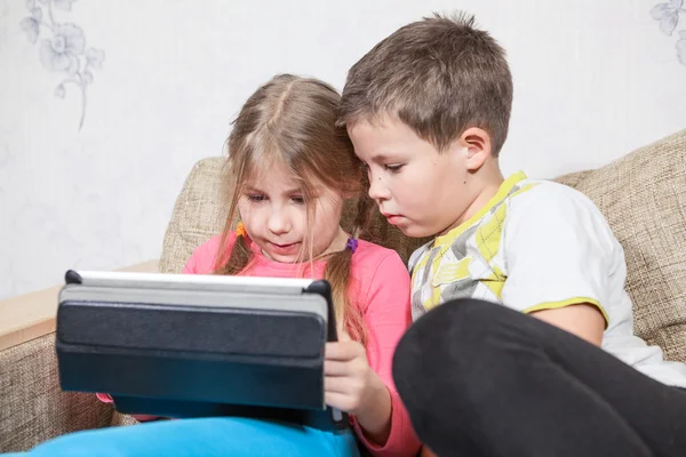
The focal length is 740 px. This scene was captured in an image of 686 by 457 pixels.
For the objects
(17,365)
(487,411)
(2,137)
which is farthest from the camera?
(2,137)

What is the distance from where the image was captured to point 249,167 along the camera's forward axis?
3.86 ft

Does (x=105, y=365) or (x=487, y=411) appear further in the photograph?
(x=105, y=365)

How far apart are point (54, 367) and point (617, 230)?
92 centimetres

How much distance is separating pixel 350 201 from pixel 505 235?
455 millimetres

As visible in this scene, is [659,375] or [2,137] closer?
[659,375]

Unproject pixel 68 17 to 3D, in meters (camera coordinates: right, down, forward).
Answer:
(-0.67, -0.51, 1.78)

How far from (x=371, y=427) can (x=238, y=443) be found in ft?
0.86

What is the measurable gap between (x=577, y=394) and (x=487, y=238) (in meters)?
0.41

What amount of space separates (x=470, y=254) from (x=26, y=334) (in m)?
0.70

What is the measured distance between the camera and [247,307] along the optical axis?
29.5 inches

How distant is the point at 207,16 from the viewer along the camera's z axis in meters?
1.68

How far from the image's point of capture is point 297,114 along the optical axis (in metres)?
1.18

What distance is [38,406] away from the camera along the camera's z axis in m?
1.14

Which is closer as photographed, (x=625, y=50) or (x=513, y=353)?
(x=513, y=353)

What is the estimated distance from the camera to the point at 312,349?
2.43 ft

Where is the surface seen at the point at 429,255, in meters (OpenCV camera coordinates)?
(0.14, 0.04, 1.18)

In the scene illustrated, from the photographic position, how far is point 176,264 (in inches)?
56.3

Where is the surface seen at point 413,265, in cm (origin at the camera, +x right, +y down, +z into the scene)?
(12, 6, 126)

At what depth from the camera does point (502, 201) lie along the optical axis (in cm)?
106

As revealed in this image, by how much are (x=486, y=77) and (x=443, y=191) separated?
0.19m

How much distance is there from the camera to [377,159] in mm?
1101

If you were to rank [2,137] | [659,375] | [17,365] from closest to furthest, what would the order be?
[659,375], [17,365], [2,137]
